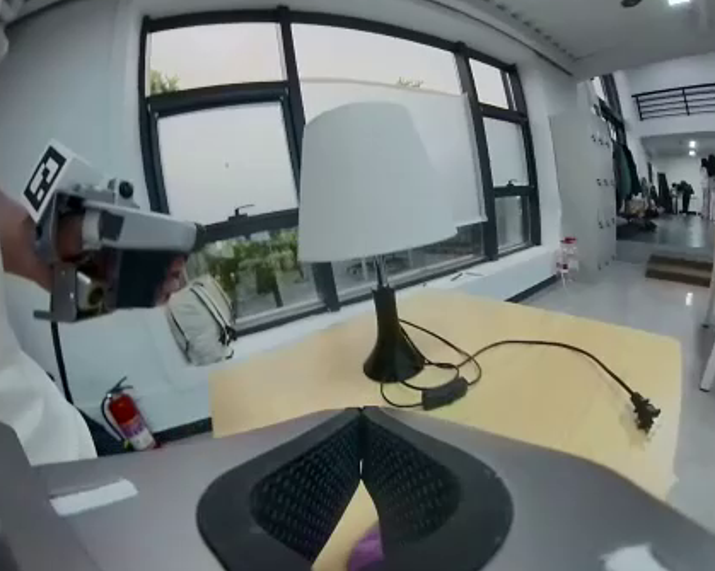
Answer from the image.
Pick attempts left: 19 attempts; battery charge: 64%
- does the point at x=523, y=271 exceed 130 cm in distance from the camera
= yes
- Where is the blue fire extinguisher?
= The fire extinguisher is actually red, and it's on the left, low down by the wall.
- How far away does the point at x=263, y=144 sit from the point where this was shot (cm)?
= 143
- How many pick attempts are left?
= 19 attempts
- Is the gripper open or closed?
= Closed, with its tips together
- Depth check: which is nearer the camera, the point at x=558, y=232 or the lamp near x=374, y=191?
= lamp near x=374, y=191
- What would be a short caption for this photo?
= Table lamp by the windows
